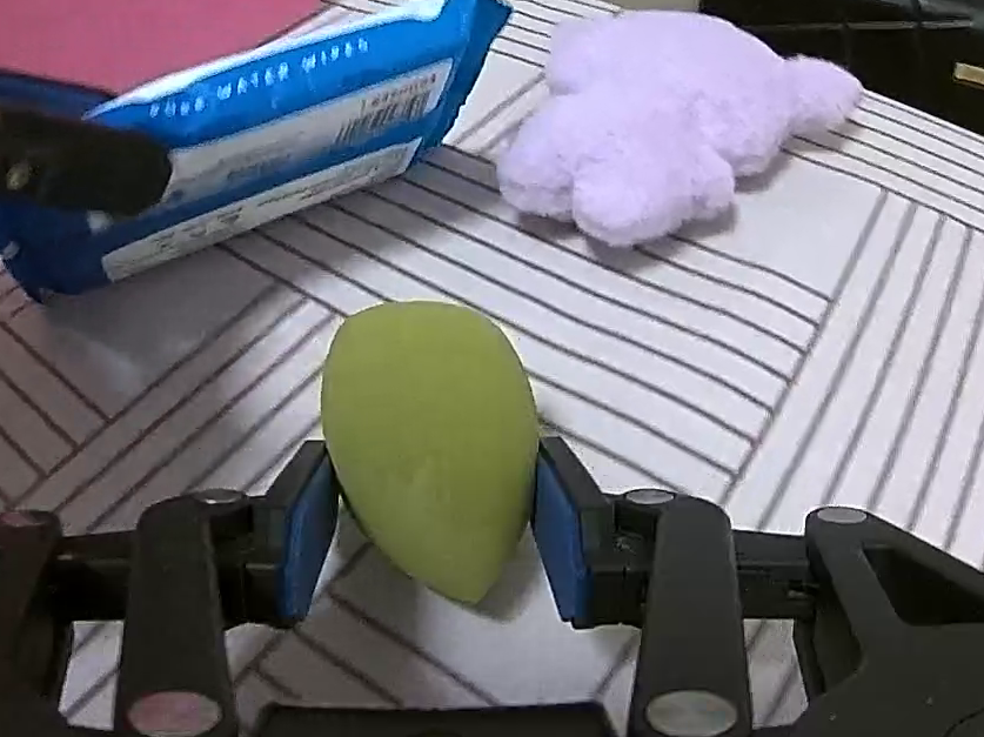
### A person facing the same way as the camera: which side of the purple fluffy toy is the green makeup sponge on for them, right or left?
Left.

### Suppose a lens blur is added that grows stronger with distance from the camera. Which of the purple fluffy toy or the green makeup sponge would be more blurred?
The purple fluffy toy.

### If the robot collected items in top-down order as shown in the photo, which of the green makeup sponge or the blue-white tissue pack would be collected earlier?
The blue-white tissue pack.

### Scanning this image left to right, as in English, would you reach the blue-white tissue pack after or before the centre?
Before.

### Which would be the incorrect pick if the instruction was 'take the one on the left in this view', the green makeup sponge or the purple fluffy toy?
The purple fluffy toy.

### Which side of the photo, top or bottom, should a crop start from so that the blue-white tissue pack disappears before the green makeup sponge?
Top.

